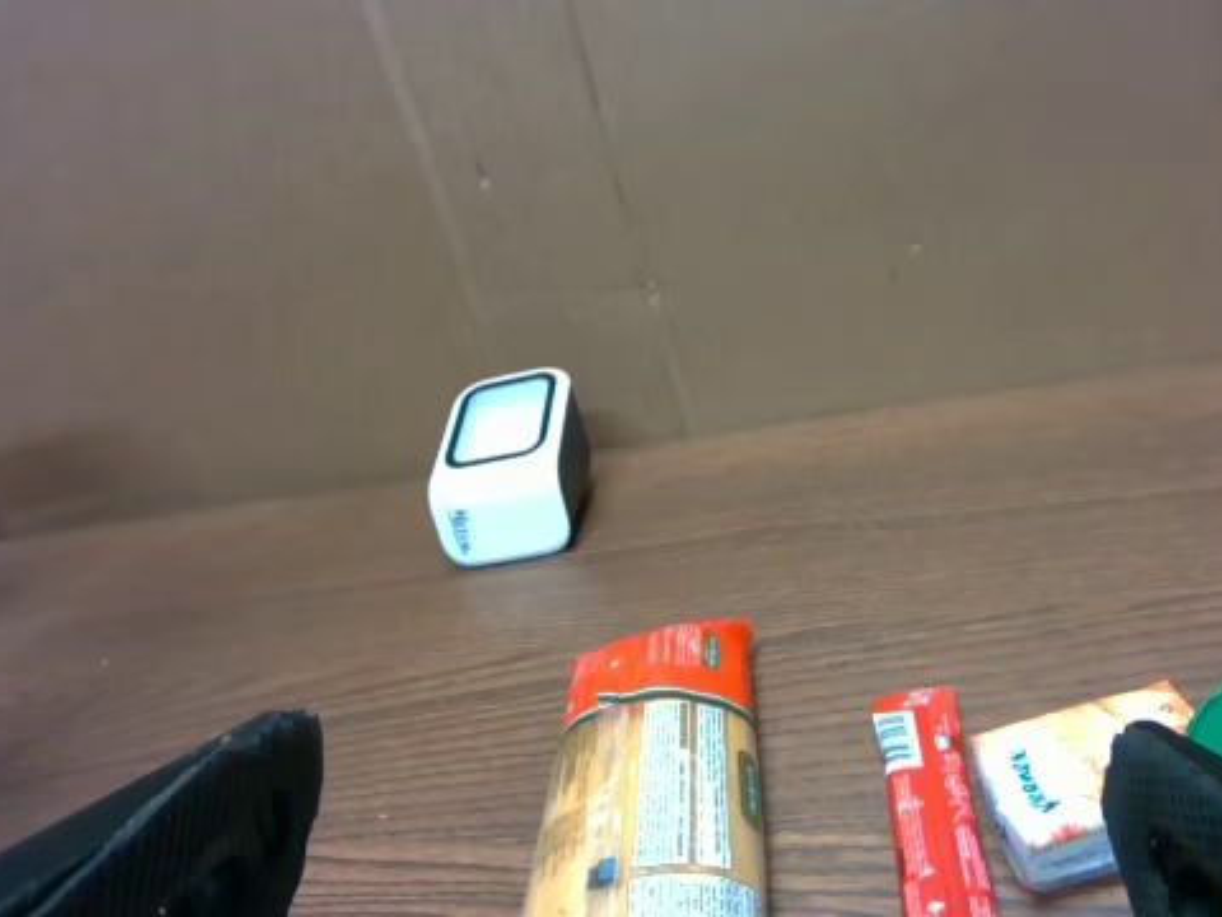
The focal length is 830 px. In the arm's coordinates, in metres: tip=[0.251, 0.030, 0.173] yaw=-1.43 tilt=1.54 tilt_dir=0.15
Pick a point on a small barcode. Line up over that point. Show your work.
Small barcode: at (892, 724)
Where the gripper would land: below the image
Error right in the image: about 0.030 m
Error up in the image: about 0.178 m
Image right, in the arm's axes = (cos(yaw), sin(yaw)) = (cos(-1.43), sin(-1.43)) = (0.140, -0.990)
Image up, in the arm's axes = (-sin(yaw), cos(yaw)) = (0.990, 0.140)
Move = error right * image right + error up * image up = 0.030 * (0.140, -0.990) + 0.178 * (0.990, 0.140) = (0.180, -0.005) m
Target = tip + move = (0.251, 0.030) + (0.180, -0.005) = (0.431, 0.025) m
Length of the move = sqrt(0.180^2 + (-0.005)^2) = 0.180 m
Already lined up (within 0.02 m)? 0.180 >= 0.02, so no
